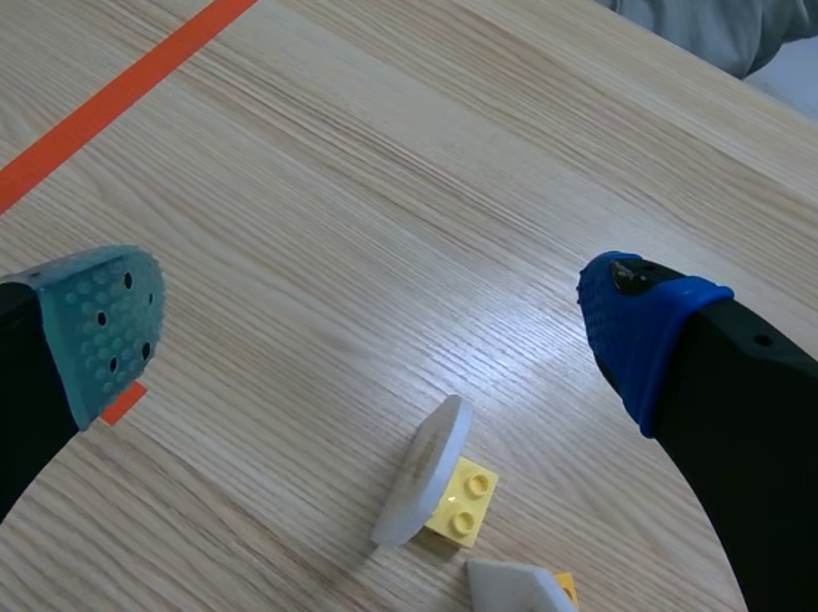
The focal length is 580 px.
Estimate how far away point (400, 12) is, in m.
0.383
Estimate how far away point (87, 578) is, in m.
0.223
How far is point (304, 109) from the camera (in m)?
0.337
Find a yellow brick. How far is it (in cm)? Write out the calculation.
Pixel: (458, 502)
Opposite edges: (447, 539), (484, 467)
Size in pixels = √((484 − 447)² + (539 − 467)²) = 81 px
True size ≈ 3.2 cm
Depth = focal length × true size ÷ size in pixels = 580 × 3.2 ÷ 81 = 22.9 cm
